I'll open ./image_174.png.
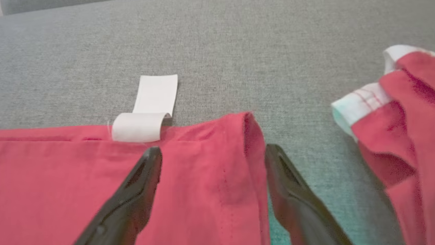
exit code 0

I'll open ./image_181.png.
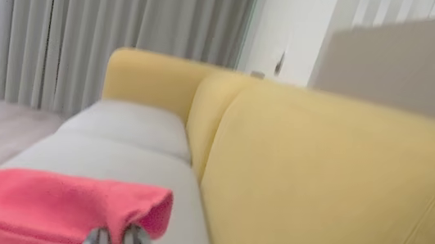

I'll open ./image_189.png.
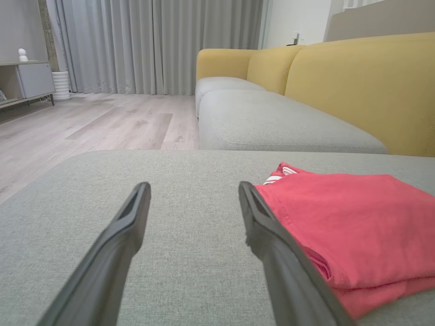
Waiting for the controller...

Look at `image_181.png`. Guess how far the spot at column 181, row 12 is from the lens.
3452 mm

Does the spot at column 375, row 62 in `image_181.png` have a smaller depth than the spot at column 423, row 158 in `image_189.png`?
no

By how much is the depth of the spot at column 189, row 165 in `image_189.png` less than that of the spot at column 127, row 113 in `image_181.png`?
1652 mm

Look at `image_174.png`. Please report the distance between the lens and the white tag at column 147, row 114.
136 mm

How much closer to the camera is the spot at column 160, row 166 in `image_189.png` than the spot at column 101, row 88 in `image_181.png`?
3078 mm

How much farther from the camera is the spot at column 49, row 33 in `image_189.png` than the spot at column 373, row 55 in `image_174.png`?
2317 mm

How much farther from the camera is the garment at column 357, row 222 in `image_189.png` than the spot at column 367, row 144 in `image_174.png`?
123 mm

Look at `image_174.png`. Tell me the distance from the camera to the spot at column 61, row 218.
119 mm

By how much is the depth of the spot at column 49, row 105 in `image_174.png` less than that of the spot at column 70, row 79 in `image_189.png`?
3115 mm

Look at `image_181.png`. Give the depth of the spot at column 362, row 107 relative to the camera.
728 mm

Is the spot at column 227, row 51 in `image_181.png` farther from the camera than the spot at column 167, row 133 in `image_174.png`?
yes

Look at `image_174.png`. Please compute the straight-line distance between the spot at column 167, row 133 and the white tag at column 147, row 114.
15 mm

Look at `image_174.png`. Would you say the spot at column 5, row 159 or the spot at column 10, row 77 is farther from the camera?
the spot at column 10, row 77

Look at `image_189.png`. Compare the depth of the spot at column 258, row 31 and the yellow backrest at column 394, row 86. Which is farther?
the spot at column 258, row 31

